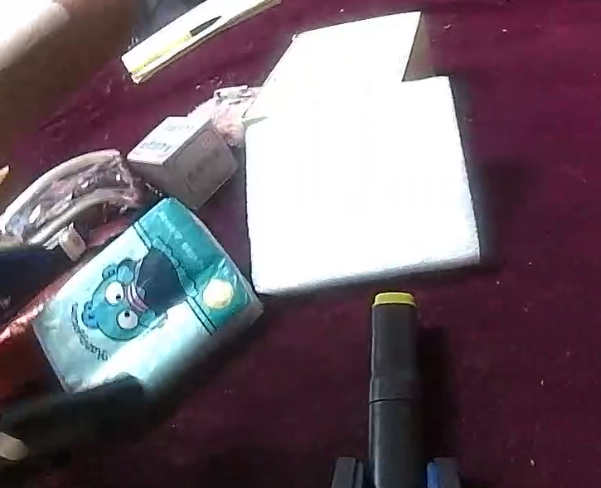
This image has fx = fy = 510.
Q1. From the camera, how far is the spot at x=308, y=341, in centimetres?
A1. 16.9 centimetres

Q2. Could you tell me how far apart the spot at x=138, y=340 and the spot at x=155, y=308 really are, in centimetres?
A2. 1.3 centimetres

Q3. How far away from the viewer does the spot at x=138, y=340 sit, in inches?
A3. 6.8 inches

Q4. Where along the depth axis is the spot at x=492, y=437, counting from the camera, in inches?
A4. 4.6 inches

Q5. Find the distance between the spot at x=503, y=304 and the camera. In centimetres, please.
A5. 14.7 centimetres

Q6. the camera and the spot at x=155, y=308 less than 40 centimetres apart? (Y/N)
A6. Y

